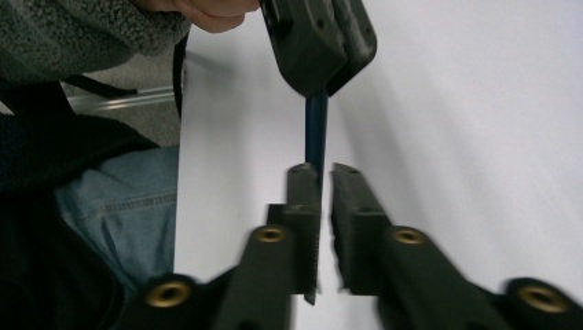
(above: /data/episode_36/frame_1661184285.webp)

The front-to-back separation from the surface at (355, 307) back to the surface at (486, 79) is 8.9 centimeters.
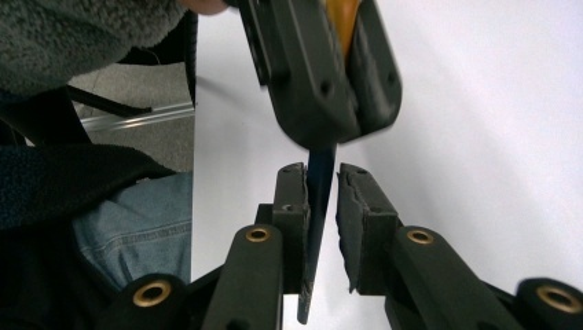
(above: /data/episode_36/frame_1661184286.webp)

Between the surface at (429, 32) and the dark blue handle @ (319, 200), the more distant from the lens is the surface at (429, 32).
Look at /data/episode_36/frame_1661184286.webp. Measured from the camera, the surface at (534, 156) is 22.0 centimeters away.
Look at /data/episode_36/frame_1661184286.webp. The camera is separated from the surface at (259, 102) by 28.8 centimeters.
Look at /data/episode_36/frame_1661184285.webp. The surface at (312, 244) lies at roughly 8.0 centimeters from the camera.
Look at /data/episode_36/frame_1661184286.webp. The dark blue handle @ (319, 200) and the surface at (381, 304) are 12.0 centimeters apart.
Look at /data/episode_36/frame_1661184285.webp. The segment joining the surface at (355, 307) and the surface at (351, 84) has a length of 18.5 centimeters.
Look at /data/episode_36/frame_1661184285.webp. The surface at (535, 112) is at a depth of 24.0 centimeters.
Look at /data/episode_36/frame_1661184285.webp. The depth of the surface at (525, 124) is 23.5 centimeters.
